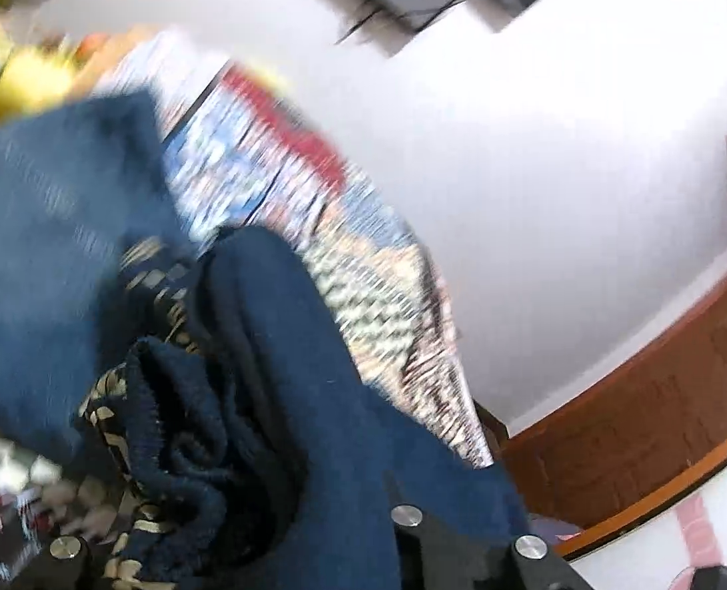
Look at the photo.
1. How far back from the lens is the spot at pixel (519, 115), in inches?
48.3 inches
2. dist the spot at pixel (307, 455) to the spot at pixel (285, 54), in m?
1.271 meters
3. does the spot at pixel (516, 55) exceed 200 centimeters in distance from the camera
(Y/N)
N
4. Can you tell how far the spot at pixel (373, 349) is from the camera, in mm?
422 millimeters
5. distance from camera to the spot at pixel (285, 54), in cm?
107.0 centimeters
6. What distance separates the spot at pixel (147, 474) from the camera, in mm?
72 millimeters
